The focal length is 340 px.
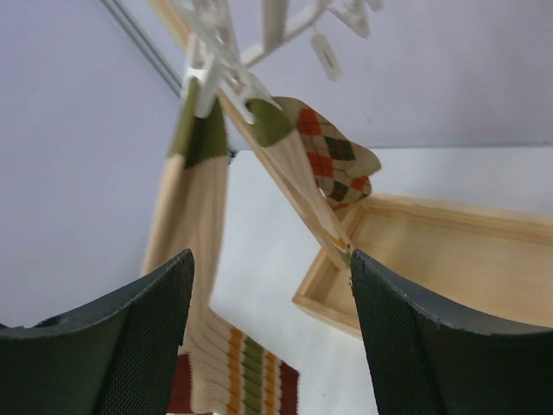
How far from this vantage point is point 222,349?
0.25 meters

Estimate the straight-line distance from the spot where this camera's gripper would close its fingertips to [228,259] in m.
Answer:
0.62

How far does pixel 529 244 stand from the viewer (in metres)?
0.47

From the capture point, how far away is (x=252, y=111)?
30.9 centimetres

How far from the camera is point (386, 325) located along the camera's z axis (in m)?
0.10

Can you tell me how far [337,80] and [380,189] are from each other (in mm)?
237

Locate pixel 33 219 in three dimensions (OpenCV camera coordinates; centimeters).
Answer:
(-51.7, 2.3, 71.4)

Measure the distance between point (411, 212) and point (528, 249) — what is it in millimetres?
166

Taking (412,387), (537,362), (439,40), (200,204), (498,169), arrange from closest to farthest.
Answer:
1. (537,362)
2. (412,387)
3. (200,204)
4. (439,40)
5. (498,169)

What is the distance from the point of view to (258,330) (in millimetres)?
603

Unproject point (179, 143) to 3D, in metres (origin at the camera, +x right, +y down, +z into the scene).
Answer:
(-0.057, -0.038, 0.201)

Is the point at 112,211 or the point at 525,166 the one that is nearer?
the point at 525,166

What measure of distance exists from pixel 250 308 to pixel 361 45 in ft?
1.71

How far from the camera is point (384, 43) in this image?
0.57 m

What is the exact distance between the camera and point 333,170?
1.509 ft

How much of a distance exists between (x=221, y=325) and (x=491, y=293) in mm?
390

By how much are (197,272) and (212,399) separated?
0.309 feet

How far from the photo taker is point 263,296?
2.118 ft

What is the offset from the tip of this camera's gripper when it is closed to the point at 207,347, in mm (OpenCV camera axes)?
(-46, 79, 92)

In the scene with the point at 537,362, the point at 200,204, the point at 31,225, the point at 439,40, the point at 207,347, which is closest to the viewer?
the point at 537,362

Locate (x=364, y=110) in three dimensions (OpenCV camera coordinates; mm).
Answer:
(187, -207, 709)

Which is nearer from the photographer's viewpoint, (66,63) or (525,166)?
(525,166)

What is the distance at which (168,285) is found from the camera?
4.39 inches

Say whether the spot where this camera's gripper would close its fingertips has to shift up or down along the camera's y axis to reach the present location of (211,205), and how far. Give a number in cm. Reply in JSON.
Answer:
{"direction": "up", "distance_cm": 2.3}

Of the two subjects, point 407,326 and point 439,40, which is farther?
point 439,40

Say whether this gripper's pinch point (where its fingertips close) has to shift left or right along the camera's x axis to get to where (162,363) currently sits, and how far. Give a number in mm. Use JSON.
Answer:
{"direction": "left", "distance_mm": 34}

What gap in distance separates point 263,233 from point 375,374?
64.7 cm
